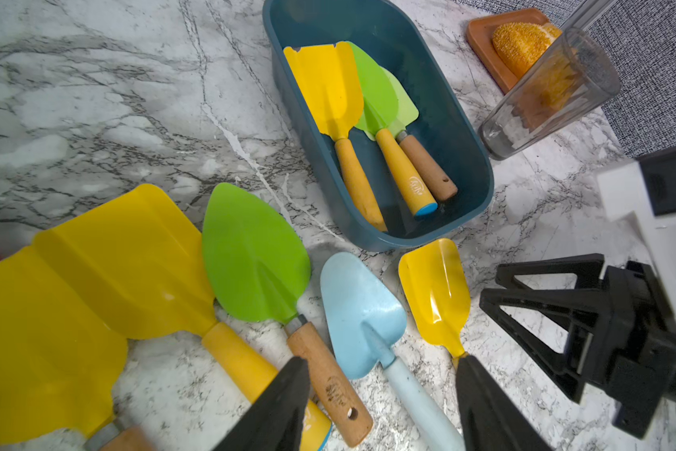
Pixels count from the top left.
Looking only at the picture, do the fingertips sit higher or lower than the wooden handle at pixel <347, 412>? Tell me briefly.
In the picture, the fingertips appear higher than the wooden handle at pixel <347, 412>.

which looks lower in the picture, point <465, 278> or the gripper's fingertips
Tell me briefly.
In the picture, the gripper's fingertips appear lower than point <465, 278>.

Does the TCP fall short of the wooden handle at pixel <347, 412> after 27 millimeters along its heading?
yes

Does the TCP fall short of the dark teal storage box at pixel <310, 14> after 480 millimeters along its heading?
no

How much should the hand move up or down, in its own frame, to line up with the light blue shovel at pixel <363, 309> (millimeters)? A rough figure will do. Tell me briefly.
You'd move 80 millimeters down.

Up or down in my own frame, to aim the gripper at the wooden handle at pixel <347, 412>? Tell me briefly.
It's down.

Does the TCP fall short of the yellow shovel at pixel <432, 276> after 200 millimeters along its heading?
no

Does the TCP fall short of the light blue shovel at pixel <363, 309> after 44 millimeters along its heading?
yes

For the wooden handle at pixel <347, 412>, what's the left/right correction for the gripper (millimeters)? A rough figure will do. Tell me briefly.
Roughly 20 millimeters left.

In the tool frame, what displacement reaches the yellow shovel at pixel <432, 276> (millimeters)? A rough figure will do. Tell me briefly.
Move 51 millimeters right, 72 millimeters down and 137 millimeters forward.

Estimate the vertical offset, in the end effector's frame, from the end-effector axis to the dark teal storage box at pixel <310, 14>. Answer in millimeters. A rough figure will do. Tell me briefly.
Go 134 millimeters up.

